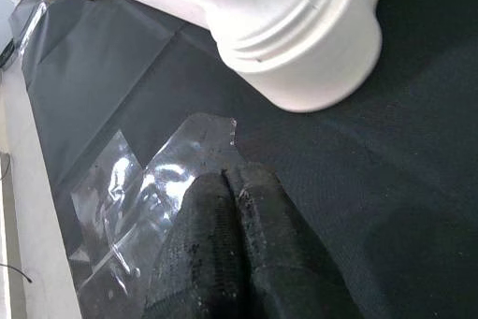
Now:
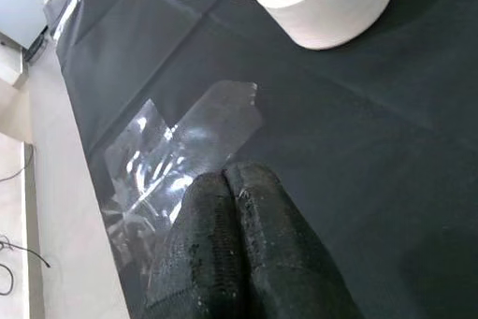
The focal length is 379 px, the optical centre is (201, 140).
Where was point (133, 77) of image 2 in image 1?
[101, 102]
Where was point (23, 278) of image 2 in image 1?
[4, 295]
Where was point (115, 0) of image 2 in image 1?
[82, 13]
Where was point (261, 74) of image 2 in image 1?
[241, 107]
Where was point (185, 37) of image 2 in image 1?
[156, 59]
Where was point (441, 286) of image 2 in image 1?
on the gripper
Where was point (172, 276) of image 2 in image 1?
on the gripper
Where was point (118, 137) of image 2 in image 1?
[86, 173]
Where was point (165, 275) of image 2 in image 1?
on the gripper
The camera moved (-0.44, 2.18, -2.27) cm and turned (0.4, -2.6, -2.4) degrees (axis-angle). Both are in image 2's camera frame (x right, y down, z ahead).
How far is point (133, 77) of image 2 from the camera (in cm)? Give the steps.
Match in image 1: (101, 102)
Lens distortion: small
Corrected for the turn = (101, 102) rotated by (-0.4, 2.6, 2.4) degrees = (121, 101)
Shift in y = 101 - 77 = 24 px
Pixels from centre = 101 - 140 = -39 px
Depth = (focal length * move down - pixels from centre * move ahead) / shift = (379 * 2.18 - (-39) * (-2.27)) / 24 = (826.22 - 88.53) / 24 = 737.69 / 24 = 30.7 cm
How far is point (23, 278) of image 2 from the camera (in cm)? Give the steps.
Match in image 1: (4, 295)
Lens distortion: small
Corrected for the turn = (4, 295) rotated by (-0.4, 2.6, 2.4) degrees = (19, 287)
Shift in y = 287 - 278 = 9 px, too small to triangulate
Depth: about 128.8 cm
